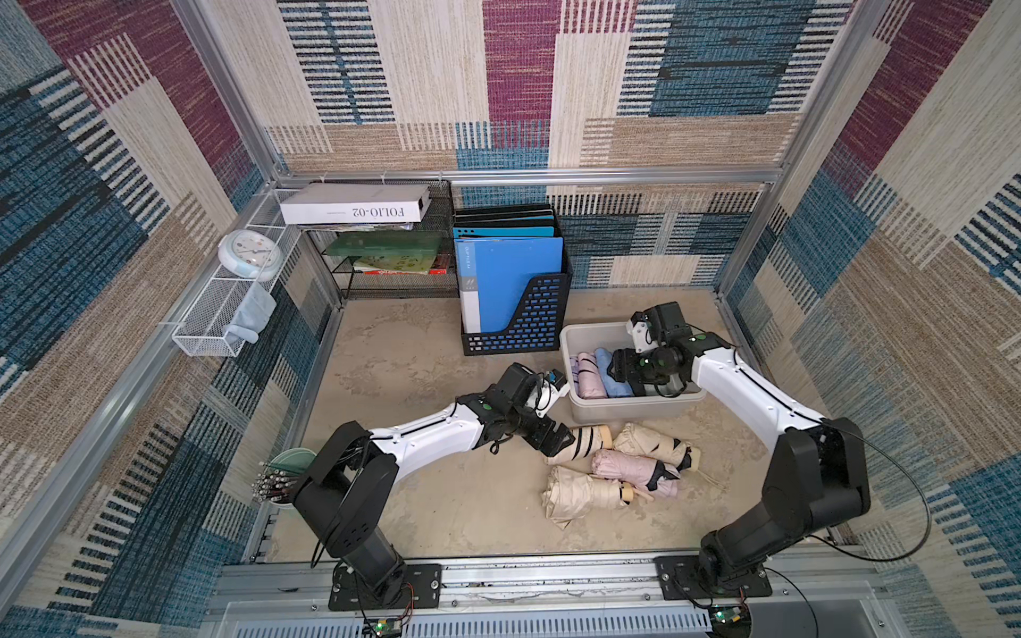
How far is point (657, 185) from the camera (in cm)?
101.4
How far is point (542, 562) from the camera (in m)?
0.785
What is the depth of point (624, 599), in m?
0.746
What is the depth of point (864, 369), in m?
0.771
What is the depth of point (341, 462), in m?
0.469
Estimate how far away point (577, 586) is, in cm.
75.4
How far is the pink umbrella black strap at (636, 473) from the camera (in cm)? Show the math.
Edge pixels: (591, 463), (680, 483)
Actual span ≈ 18.5 cm
Span in the image = √((680 − 591)² + (483 − 463)²) = 91 px
Focal length ≈ 400 px
Distance from the camera = focal length × actual span ÷ span in the image = 400 × 18.5 ÷ 91 = 81.3 cm
